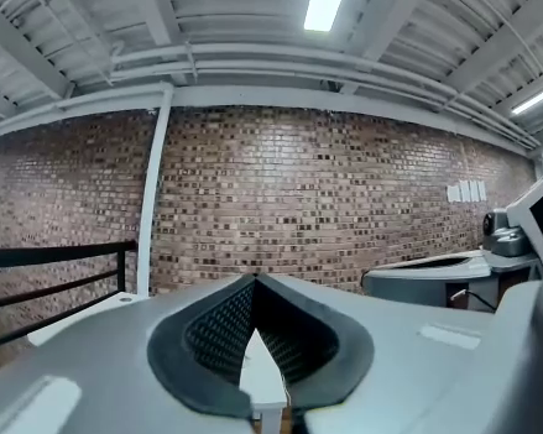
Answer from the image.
depth from camera for pixel (228, 249) 5.2 feet
What's the length of the vector from pixel (228, 249) to pixel (110, 43)? 7.7 feet
Can you tell me which is farther away, pixel (111, 134) or pixel (335, 55)? Pixel (111, 134)
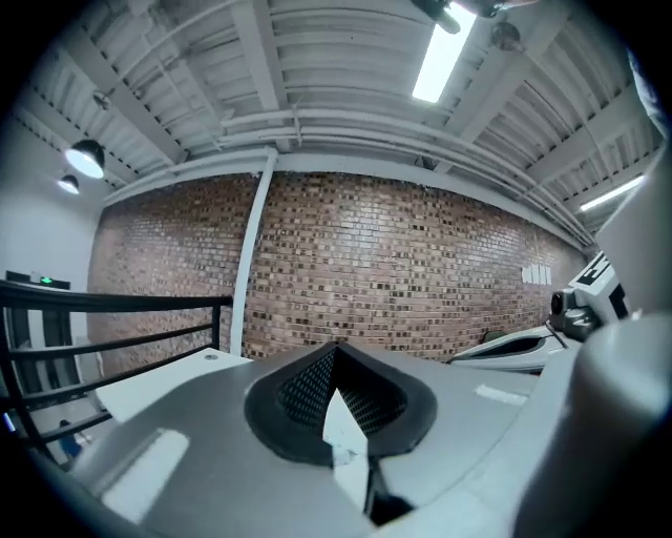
depth from camera for pixel (280, 251) 4.6 feet
What's the length of the vector from pixel (350, 225) to pixel (269, 158)? 3.7 feet
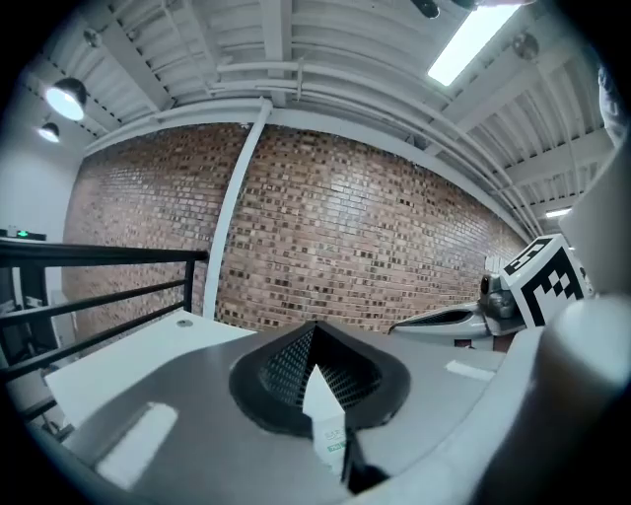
depth from camera for pixel (352, 261) 4.2 feet
What's the length of the vector from pixel (273, 230) to pixel (435, 235)? 5.5 feet
